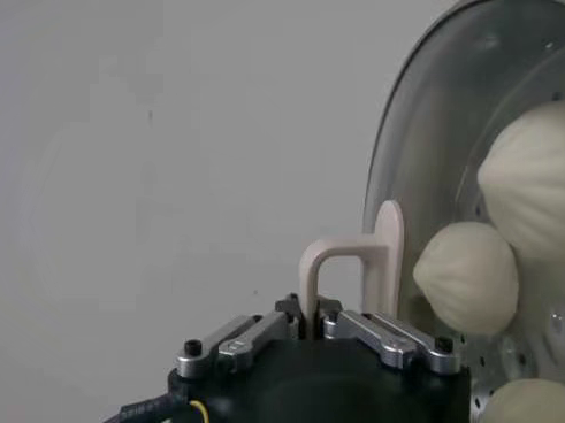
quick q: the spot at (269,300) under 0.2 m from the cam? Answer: nope
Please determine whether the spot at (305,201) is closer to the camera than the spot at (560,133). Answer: nope
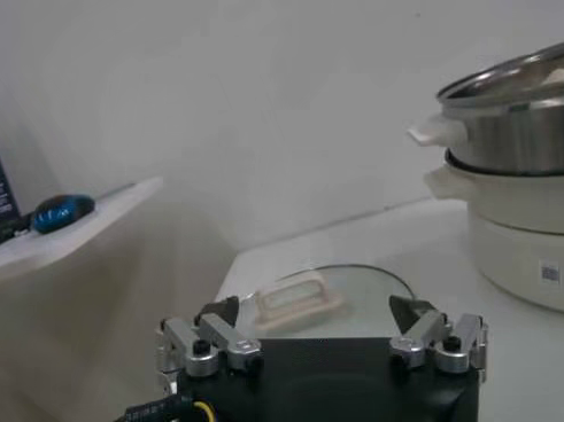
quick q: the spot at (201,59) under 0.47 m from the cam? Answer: nope
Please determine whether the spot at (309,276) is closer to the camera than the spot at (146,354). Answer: yep
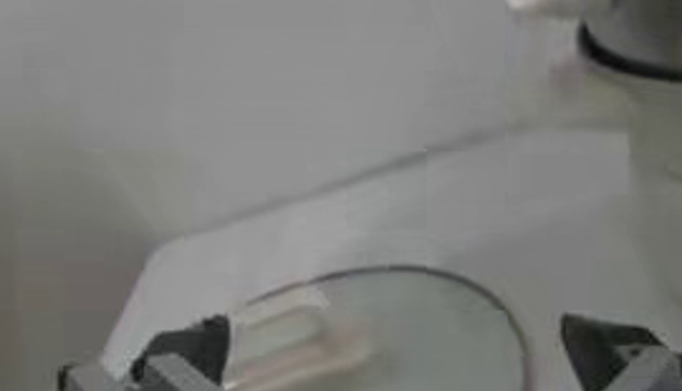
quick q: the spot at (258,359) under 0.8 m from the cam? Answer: yep
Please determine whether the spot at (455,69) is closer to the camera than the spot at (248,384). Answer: nope
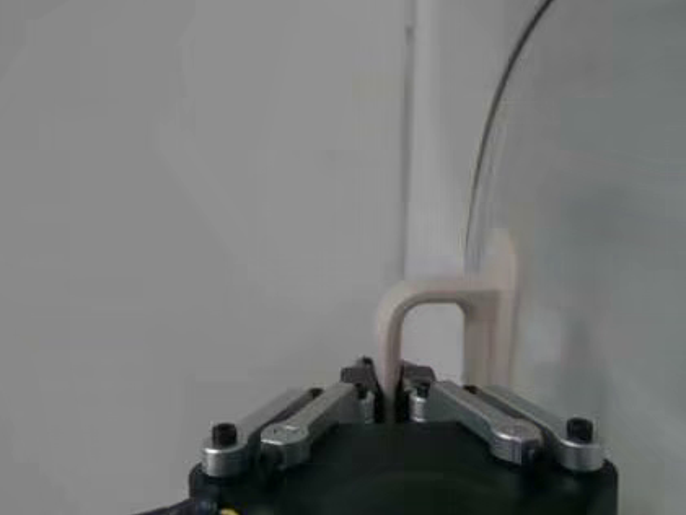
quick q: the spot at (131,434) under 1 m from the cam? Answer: yep
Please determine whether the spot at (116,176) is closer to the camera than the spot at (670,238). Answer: nope
